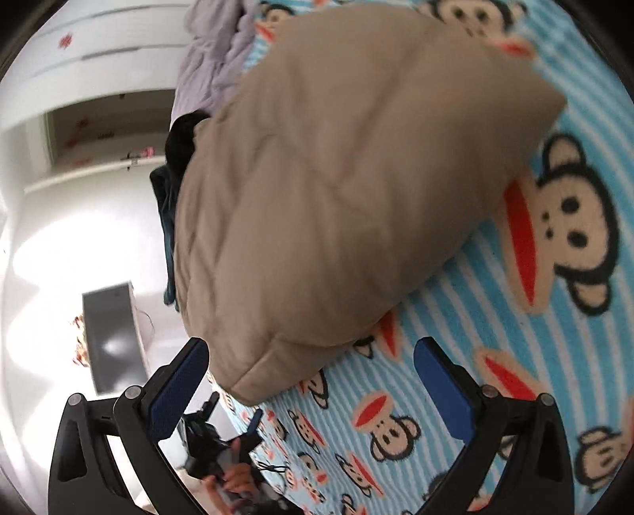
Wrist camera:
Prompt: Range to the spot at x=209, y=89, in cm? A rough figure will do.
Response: approx. 40 centimetres

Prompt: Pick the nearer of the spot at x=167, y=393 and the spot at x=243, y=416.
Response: the spot at x=167, y=393

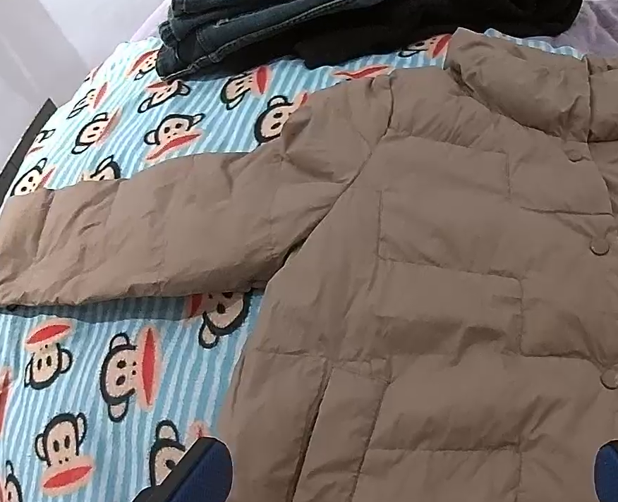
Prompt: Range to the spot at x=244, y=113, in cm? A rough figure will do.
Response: approx. 49 centimetres

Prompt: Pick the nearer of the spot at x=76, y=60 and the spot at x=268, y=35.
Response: the spot at x=268, y=35

